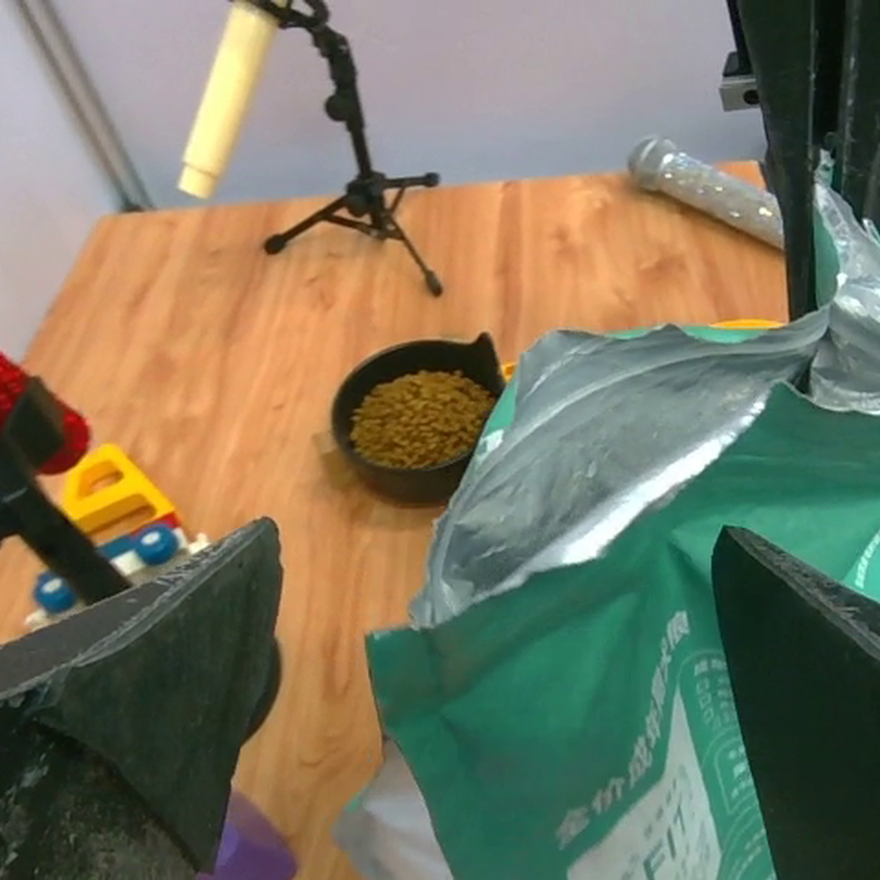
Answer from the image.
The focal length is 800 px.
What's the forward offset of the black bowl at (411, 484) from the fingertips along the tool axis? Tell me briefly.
The gripper's remaining advance to be level with the black bowl at (411, 484) is 24.2 cm.

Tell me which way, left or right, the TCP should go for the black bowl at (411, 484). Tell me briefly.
Compared with the jaws, the black bowl at (411, 484) is off to the left.

